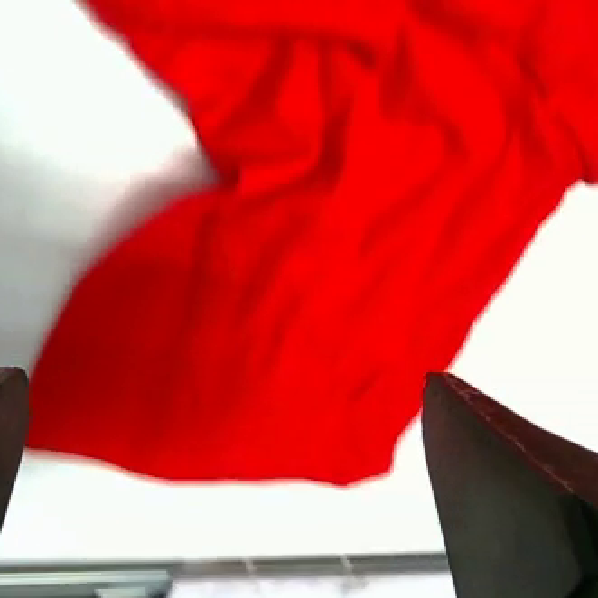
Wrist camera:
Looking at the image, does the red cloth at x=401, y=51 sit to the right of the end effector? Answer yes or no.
yes
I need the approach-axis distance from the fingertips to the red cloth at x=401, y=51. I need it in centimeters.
approximately 11.2 cm
